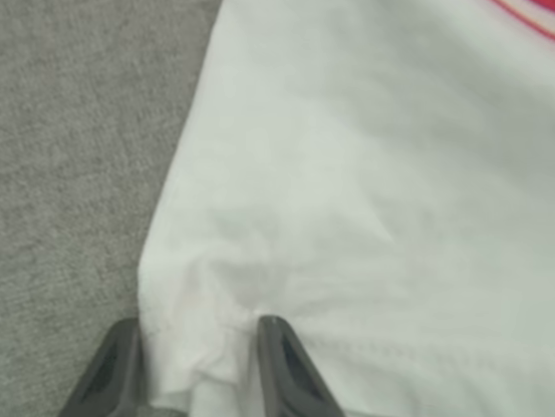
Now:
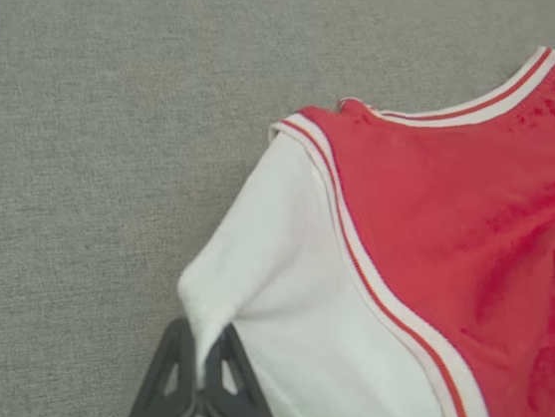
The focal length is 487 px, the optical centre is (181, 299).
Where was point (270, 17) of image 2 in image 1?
out of view
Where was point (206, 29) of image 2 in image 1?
out of view
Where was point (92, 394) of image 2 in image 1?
out of view
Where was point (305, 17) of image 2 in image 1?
out of view
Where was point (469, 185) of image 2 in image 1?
out of view
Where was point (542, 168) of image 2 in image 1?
out of view
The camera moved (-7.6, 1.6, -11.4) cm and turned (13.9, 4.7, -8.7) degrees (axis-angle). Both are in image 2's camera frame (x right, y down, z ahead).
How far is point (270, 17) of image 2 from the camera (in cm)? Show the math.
In image 1: out of view, so can't triangulate
Estimated depth ≈ 28.4 cm
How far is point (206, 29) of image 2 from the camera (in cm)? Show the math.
In image 1: out of view, so can't triangulate
Estimated depth ≈ 27.1 cm
